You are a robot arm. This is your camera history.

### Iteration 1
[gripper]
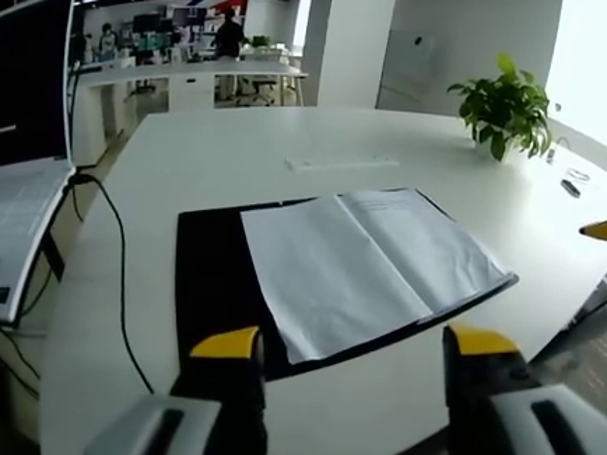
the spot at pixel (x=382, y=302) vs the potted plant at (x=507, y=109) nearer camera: the spot at pixel (x=382, y=302)
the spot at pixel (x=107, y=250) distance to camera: 392 millimeters
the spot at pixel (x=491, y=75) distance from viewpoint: 2131 millimeters
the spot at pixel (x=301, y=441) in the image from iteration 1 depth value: 215 millimeters

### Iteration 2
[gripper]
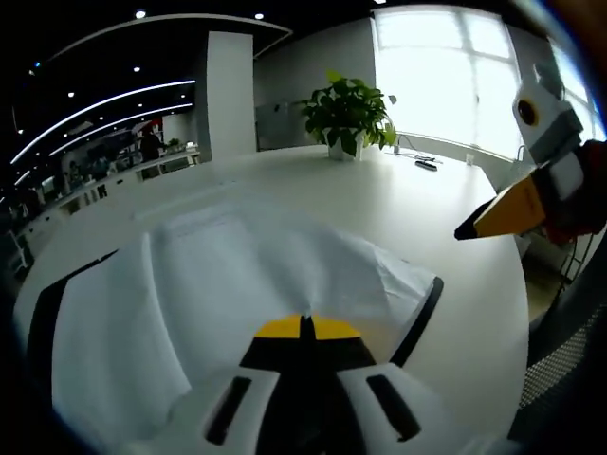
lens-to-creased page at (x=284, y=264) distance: 170 millimeters
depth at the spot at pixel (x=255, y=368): 61 millimeters

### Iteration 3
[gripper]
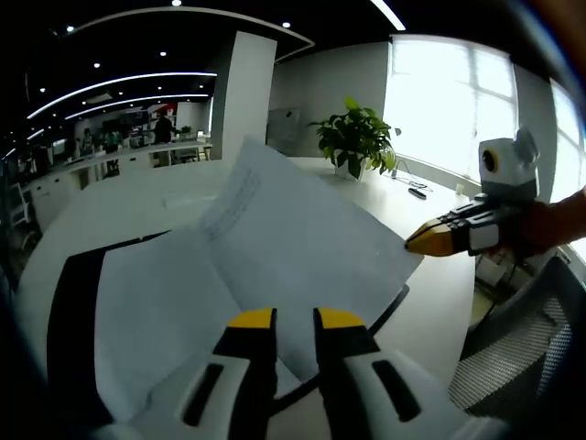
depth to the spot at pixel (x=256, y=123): 2659 millimeters
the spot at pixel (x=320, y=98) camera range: 2680 millimeters
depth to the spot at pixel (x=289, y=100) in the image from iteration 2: 2825 millimeters
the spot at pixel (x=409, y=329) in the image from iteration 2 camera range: 110 millimeters
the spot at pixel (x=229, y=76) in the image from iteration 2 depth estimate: 2027 millimeters
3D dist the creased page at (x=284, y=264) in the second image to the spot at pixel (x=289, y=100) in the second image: 3409 millimeters
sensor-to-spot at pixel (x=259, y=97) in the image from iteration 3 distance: 2480 millimeters
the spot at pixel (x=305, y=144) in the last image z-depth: 3104 millimeters
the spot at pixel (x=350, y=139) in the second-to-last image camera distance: 614 millimeters
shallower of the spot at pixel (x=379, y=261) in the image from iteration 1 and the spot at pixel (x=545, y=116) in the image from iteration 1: the spot at pixel (x=379, y=261) in the image from iteration 1
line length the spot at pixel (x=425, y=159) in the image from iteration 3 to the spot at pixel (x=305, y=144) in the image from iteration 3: 1965 millimeters
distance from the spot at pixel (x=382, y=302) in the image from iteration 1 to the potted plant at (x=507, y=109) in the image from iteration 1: 805 millimeters
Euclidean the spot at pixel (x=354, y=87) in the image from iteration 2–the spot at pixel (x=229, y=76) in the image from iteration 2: 2450 millimeters
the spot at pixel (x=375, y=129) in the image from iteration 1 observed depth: 994 millimeters
